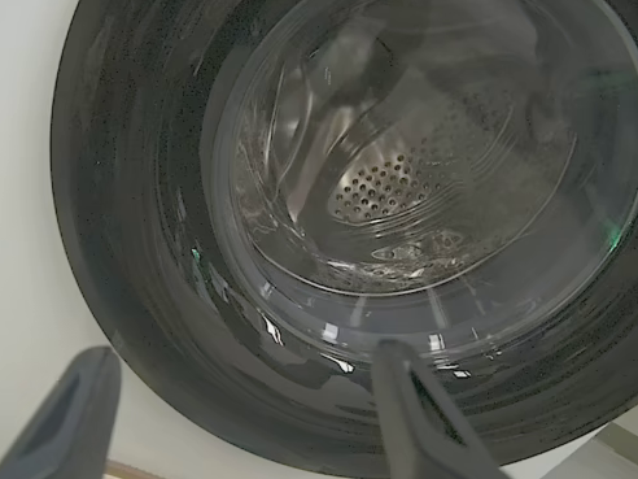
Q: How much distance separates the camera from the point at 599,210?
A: Approximately 0.476 metres.
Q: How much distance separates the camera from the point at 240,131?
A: Approximately 0.425 metres.
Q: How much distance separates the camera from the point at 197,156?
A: Approximately 0.411 metres.
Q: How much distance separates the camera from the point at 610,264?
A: Approximately 0.475 metres.
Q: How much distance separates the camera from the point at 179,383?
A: Approximately 0.464 metres.
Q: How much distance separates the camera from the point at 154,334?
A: Approximately 0.441 metres.
